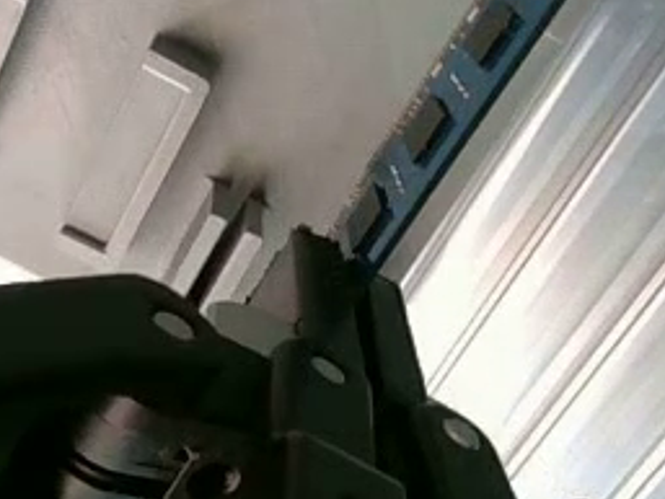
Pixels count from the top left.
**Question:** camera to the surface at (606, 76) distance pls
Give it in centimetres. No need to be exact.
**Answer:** 28 cm, roughly.

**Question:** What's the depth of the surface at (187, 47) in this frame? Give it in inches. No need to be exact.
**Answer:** Close to 10 in.

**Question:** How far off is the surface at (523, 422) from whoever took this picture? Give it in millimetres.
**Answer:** Depth: 318 mm.

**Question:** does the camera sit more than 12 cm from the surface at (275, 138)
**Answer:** Yes.

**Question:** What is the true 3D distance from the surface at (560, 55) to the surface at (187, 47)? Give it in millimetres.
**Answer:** It's about 94 mm.

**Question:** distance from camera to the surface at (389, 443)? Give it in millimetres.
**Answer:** Roughly 128 mm.

